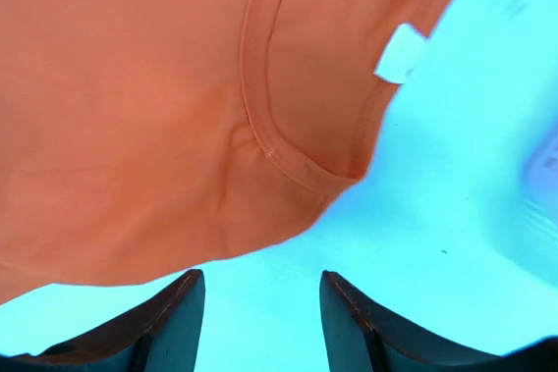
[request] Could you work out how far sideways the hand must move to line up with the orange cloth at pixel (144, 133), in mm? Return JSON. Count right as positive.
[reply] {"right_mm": -61}
